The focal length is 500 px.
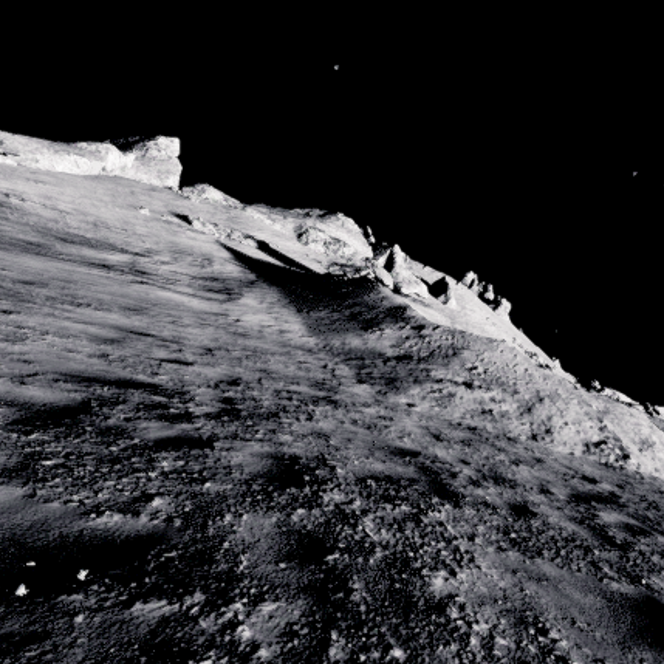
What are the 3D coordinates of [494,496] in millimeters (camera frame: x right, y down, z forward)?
(2127, 2159, 6319)

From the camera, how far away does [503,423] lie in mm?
14437

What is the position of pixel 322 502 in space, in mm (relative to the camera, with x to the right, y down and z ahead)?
(-75, 1396, 3941)

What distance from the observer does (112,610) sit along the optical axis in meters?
2.01

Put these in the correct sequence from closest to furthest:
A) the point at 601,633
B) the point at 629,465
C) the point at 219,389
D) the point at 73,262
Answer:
the point at 601,633, the point at 219,389, the point at 629,465, the point at 73,262

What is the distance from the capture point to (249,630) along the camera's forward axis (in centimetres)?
209

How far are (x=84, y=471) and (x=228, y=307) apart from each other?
15728 mm

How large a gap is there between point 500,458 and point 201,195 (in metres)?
45.0

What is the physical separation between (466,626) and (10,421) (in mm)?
3708

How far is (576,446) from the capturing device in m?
15.0

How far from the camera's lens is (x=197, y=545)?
2730 mm

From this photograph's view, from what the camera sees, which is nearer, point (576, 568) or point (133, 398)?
point (576, 568)

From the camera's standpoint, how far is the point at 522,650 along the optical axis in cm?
253

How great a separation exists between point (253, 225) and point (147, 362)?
4125cm

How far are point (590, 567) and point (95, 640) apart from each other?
4.34 meters

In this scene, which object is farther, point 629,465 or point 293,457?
point 629,465

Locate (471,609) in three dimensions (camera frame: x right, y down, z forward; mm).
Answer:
(835, 1663, 2840)

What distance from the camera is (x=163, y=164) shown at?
50.8 meters

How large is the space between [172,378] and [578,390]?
21.5 metres

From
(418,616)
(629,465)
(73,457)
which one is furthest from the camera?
(629,465)

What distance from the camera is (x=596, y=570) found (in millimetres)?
4390

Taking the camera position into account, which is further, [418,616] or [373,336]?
[373,336]

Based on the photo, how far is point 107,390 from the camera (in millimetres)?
5585
